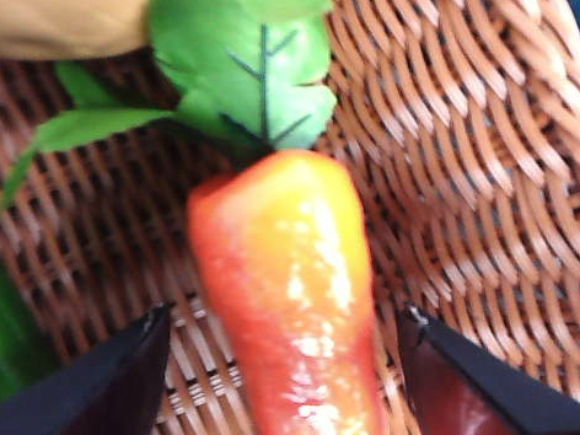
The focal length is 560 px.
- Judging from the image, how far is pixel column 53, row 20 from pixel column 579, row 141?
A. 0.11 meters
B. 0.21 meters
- A
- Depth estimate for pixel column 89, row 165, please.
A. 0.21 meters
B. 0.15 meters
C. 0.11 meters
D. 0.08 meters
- B
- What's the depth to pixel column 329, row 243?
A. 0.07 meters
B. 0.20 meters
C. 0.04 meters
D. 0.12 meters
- D
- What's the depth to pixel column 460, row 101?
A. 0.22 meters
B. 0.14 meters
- B
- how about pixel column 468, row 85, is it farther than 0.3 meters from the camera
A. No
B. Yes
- A
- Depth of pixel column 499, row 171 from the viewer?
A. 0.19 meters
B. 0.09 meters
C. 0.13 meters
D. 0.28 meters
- C
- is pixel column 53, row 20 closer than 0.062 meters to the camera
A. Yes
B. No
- B
